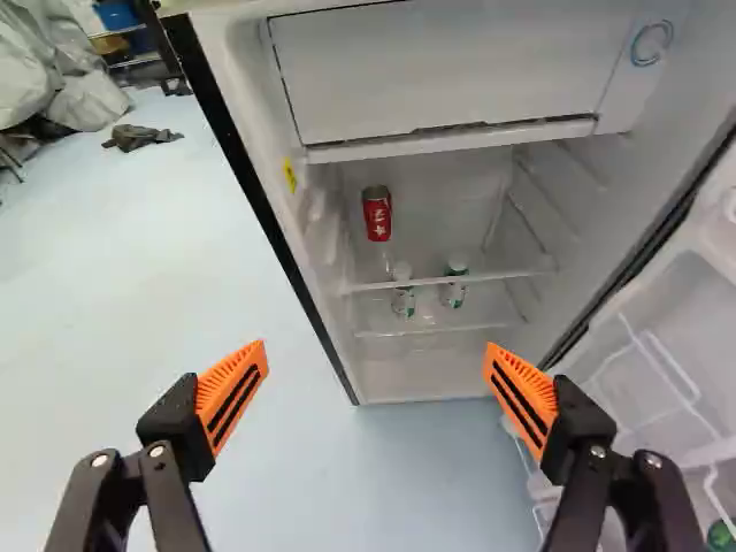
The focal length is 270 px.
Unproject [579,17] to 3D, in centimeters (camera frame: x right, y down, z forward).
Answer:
(17.4, -23.9, 23.0)

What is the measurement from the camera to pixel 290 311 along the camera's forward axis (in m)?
0.964

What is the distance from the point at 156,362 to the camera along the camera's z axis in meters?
0.866

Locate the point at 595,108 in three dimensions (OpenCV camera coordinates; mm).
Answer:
(235, -198, 294)

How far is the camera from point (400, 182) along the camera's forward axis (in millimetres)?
635

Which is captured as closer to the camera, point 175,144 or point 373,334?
point 373,334

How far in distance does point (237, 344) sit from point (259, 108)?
0.826 meters

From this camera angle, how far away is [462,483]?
0.615 m

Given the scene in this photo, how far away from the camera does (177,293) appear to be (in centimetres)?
106.2

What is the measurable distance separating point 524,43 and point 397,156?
36.9cm

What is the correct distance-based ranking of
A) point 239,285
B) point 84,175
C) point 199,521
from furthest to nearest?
1. point 84,175
2. point 239,285
3. point 199,521

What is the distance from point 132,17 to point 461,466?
5.786 meters

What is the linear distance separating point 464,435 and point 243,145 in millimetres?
735

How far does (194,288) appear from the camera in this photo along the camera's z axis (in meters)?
1.075

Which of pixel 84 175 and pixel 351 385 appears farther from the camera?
pixel 84 175

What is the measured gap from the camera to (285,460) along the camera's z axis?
66.4 cm

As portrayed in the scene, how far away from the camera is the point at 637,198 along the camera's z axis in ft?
1.029

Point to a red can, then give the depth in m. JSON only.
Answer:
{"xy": [378, 214], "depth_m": 0.530}
